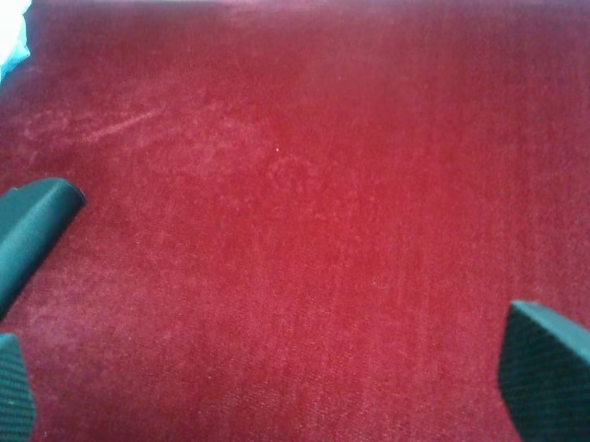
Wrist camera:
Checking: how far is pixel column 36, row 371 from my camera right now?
roughly 0.399m
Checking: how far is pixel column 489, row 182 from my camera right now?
roughly 0.468m
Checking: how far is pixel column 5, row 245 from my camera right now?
roughly 0.422m
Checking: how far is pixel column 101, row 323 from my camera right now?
roughly 0.417m
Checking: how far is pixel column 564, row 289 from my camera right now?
roughly 0.411m
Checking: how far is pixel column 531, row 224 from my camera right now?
roughly 0.443m
